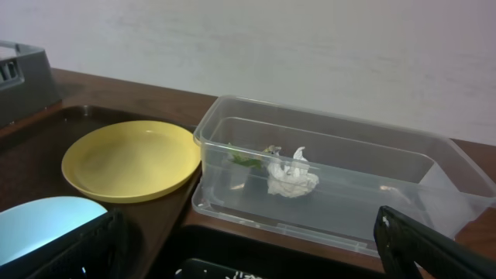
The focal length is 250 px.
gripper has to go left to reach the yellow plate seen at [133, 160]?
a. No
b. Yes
b

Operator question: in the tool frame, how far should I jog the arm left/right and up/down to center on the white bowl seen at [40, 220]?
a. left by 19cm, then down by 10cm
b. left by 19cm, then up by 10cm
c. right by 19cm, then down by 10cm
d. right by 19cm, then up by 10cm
a

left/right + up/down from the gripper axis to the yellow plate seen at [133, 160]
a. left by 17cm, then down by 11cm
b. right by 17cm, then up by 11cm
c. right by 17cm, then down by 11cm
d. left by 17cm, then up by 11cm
a

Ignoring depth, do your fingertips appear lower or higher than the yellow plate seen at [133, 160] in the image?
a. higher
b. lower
b

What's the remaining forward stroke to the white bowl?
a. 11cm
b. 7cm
a

